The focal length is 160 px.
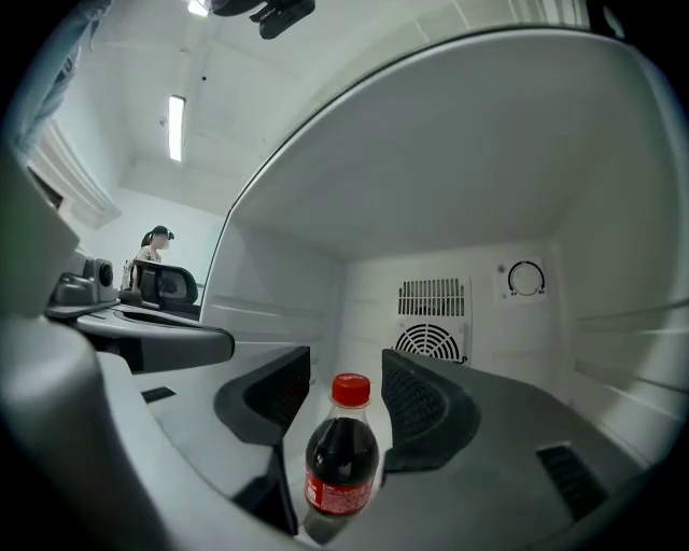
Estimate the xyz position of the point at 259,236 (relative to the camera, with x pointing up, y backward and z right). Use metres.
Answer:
(0.044, -0.209, -0.121)

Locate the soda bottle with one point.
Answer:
[341,458]

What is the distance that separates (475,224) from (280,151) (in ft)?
0.603

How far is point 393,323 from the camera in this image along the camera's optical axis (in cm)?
22.6

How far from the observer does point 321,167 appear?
107mm

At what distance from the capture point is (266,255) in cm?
21.6

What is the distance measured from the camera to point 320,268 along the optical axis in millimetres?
281

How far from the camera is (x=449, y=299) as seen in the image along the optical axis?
7.36 inches

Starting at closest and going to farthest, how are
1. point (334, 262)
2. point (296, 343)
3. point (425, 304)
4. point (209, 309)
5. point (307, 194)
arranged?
1. point (307, 194)
2. point (209, 309)
3. point (425, 304)
4. point (296, 343)
5. point (334, 262)

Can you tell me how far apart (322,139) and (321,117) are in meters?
0.015

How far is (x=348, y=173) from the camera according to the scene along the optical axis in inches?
4.32

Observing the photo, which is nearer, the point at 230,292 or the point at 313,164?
the point at 313,164

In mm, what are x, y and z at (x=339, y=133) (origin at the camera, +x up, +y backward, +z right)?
(79, -80, -4)

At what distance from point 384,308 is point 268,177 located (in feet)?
0.731

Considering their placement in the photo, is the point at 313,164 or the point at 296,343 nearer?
the point at 313,164

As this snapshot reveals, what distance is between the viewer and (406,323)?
8.45 inches

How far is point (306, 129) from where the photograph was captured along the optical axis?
3.11 inches

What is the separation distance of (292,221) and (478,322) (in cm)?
25.3
